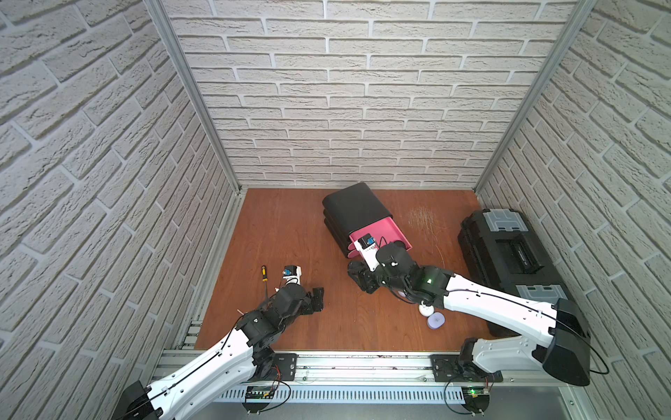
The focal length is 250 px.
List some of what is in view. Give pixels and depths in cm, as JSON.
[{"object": "black drawer cabinet", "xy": [348, 211], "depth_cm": 96.2}]
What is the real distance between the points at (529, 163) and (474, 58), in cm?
42.4
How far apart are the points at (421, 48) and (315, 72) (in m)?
0.351
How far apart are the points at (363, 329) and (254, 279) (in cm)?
43.2
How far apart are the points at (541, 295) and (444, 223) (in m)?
0.448
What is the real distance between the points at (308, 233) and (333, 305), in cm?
32.1
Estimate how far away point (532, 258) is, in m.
0.747
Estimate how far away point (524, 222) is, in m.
0.883
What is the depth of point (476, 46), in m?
0.798
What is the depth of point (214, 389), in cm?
55.0
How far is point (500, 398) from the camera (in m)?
0.716
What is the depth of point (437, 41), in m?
0.788
